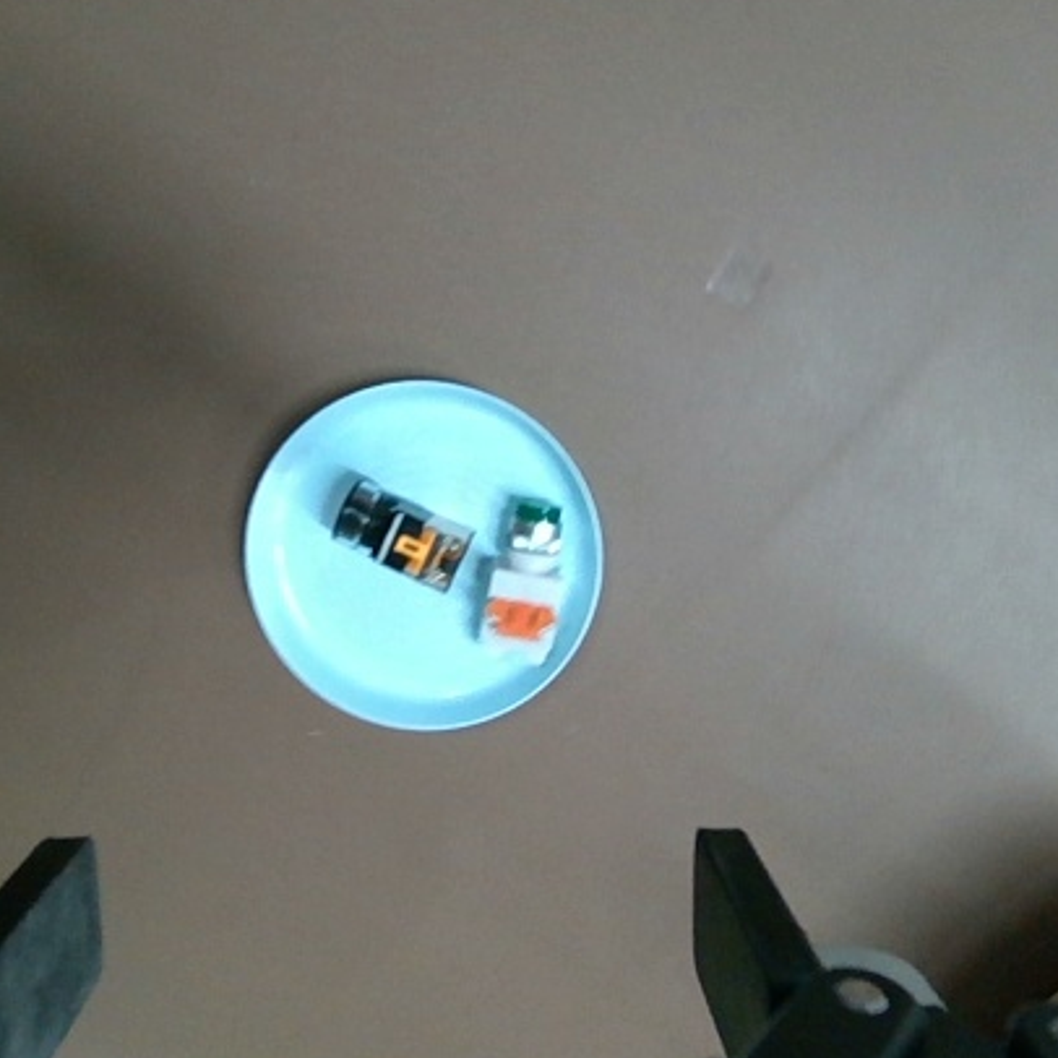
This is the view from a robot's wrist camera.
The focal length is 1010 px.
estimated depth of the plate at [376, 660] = 543 mm
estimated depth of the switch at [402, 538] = 500 mm
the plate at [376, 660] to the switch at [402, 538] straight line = 83 mm
